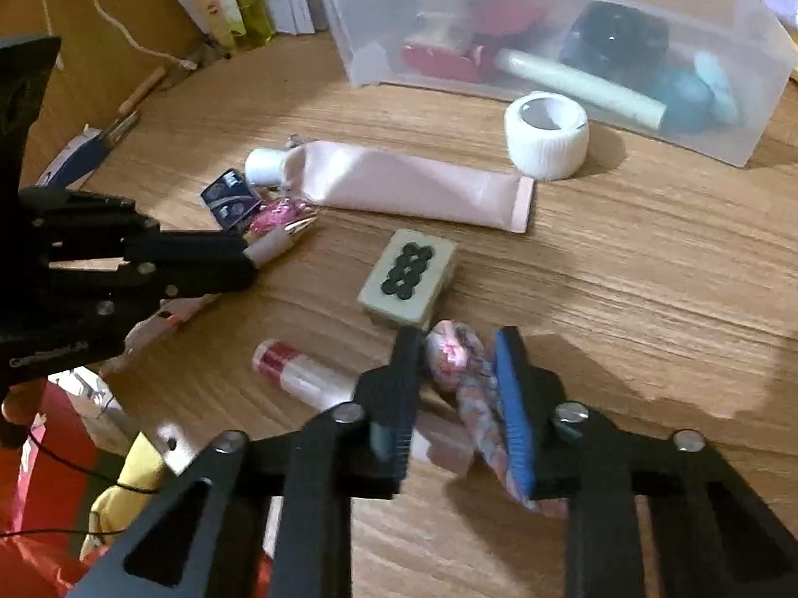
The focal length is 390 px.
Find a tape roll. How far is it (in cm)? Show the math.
Pixel: (539, 156)
Edge pixels: (505, 135), (588, 135)
Size in the image = 588 - 505 = 83 px
Actual size ≈ 3.7 cm
Distance from the camera = focal length · actual size / size in the image = 390 · 3.7 / 83 = 17.4 cm
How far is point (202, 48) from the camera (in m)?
0.371
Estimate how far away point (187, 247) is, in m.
0.132
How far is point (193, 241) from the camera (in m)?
0.138
